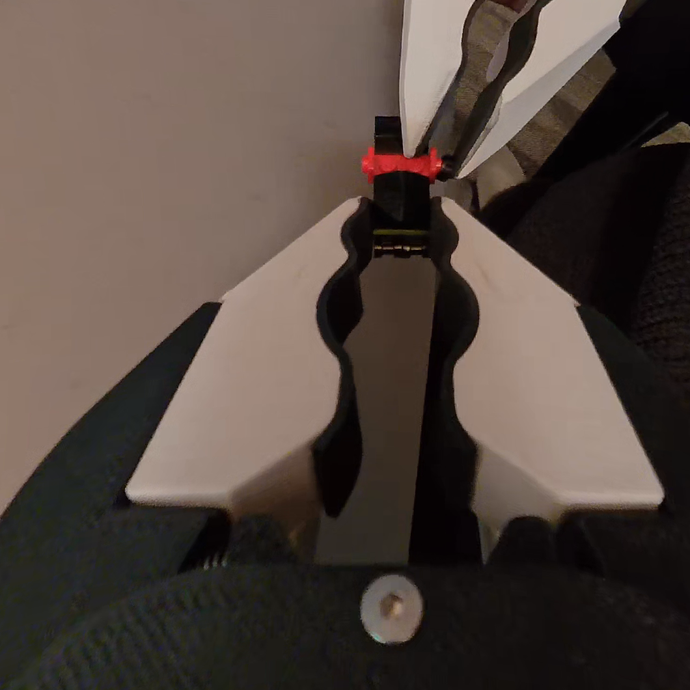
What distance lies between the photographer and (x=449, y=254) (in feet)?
0.352

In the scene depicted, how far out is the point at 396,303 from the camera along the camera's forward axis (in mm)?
211

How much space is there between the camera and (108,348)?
0.163 meters

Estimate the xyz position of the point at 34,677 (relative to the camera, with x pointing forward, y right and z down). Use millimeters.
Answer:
(55, -26, 27)

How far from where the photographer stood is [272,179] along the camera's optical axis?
0.201m

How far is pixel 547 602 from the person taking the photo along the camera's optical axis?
0.054m

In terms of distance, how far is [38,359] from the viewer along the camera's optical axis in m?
0.155

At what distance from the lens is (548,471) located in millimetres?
68

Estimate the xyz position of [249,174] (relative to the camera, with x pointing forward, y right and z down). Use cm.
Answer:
(19.8, -3.6, -6.8)

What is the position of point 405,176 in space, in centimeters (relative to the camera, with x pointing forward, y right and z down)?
(13.6, 1.7, -4.7)

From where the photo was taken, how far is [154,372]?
86 millimetres

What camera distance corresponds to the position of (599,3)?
0.409 ft
